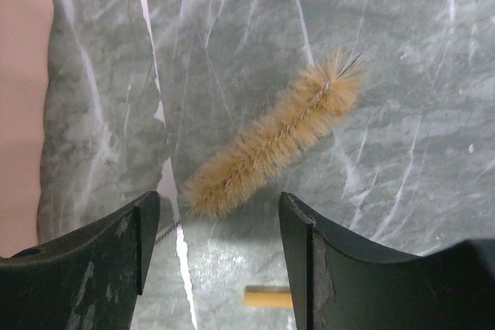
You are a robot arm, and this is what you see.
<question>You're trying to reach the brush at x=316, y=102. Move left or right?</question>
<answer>Right</answer>
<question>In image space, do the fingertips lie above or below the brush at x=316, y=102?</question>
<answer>Below</answer>
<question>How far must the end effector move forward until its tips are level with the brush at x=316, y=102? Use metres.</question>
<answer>0.033 m</answer>
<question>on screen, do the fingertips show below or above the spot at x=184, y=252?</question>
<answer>Above</answer>
